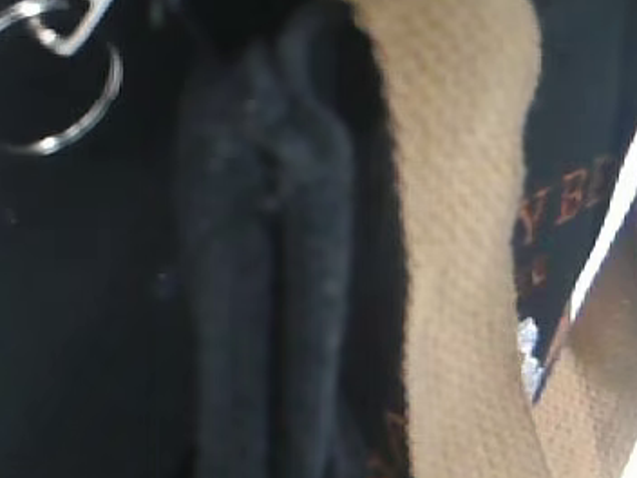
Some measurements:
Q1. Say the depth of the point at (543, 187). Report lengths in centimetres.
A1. 17.7

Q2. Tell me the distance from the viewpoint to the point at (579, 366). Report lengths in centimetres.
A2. 21.1

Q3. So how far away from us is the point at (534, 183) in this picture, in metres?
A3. 0.174

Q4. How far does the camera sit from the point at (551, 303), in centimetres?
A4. 19.2

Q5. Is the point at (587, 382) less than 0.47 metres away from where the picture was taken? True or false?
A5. True.

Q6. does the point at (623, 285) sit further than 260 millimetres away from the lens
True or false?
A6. False.

